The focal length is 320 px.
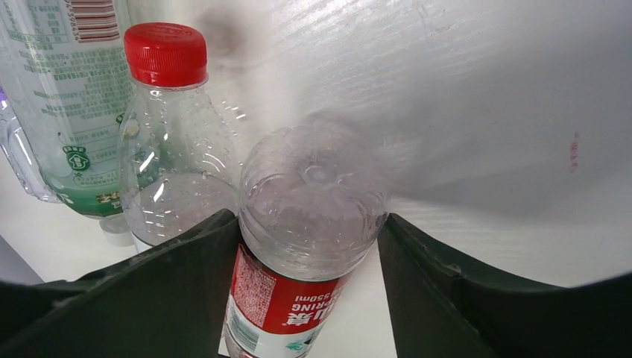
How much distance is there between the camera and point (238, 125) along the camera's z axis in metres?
0.185

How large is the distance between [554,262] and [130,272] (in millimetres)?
169

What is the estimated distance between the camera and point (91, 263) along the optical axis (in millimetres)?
423

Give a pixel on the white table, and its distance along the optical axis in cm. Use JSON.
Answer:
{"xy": [485, 112], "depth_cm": 12.5}

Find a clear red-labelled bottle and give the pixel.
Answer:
[305,202]

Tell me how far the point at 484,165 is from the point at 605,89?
0.046 metres

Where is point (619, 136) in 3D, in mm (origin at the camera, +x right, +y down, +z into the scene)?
(107, -15, 111)

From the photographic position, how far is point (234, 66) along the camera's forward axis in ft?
0.543

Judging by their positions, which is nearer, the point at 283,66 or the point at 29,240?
the point at 283,66

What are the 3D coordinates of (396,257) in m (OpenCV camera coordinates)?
(0.031, 0.030, 0.120)

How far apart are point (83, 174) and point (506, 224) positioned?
0.217m

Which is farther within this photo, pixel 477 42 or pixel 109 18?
pixel 109 18

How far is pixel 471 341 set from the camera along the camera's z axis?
64 mm

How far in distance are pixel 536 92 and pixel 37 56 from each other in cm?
20.2

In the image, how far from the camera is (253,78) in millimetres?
164

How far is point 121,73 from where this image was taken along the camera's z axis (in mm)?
162

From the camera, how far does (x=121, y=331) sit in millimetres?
61

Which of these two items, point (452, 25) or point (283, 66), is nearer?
point (452, 25)

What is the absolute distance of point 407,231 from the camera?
0.116 m
